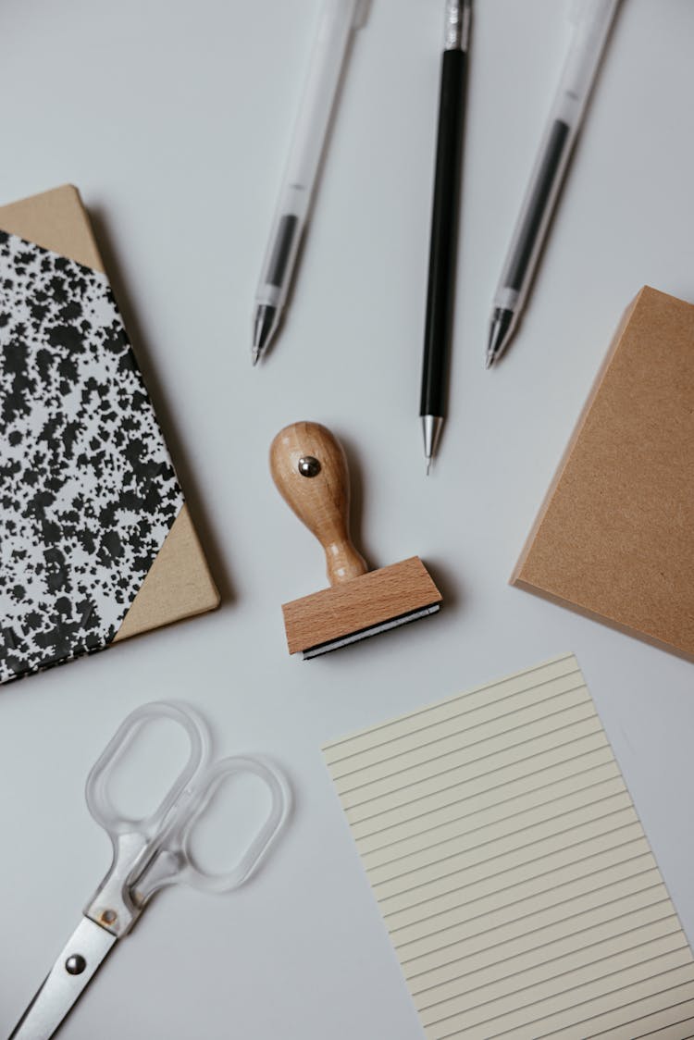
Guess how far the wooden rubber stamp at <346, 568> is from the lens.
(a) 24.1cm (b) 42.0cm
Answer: (b) 42.0cm
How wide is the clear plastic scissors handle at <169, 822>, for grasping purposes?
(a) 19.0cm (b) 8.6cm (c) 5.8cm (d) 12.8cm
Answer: (c) 5.8cm
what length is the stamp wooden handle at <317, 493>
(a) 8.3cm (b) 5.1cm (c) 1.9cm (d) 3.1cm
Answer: (b) 5.1cm
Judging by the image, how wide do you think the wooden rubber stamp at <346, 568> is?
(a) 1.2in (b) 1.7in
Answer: (b) 1.7in
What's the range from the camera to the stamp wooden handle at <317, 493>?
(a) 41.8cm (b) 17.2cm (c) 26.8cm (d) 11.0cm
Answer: (a) 41.8cm
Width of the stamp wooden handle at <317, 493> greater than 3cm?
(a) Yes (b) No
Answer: (b) No
